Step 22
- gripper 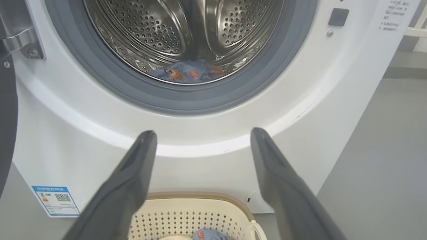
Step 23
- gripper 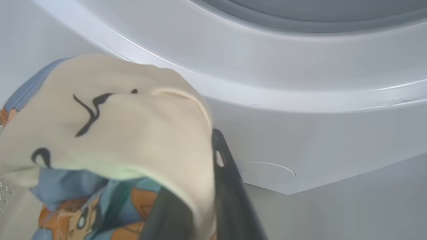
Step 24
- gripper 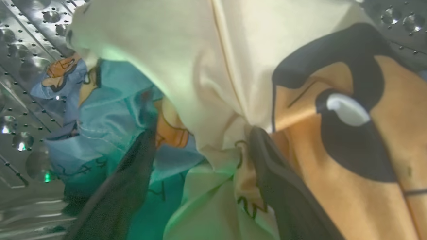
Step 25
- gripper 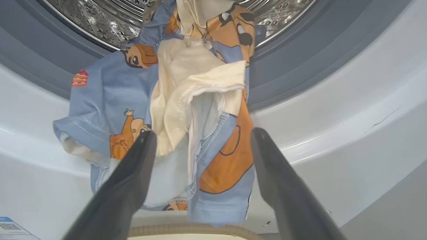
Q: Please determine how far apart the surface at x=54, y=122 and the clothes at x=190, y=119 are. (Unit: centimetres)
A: 9.1 centimetres
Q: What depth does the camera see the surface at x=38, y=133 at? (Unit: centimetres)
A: 20.5 centimetres
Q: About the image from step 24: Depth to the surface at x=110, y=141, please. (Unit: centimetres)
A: 13.4 centimetres
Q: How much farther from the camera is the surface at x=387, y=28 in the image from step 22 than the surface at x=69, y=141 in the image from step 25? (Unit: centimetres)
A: 12.4 centimetres
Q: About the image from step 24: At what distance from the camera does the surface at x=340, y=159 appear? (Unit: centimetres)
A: 9.3 centimetres
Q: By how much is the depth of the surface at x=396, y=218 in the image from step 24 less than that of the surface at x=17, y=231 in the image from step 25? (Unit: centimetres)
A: 25.6 centimetres
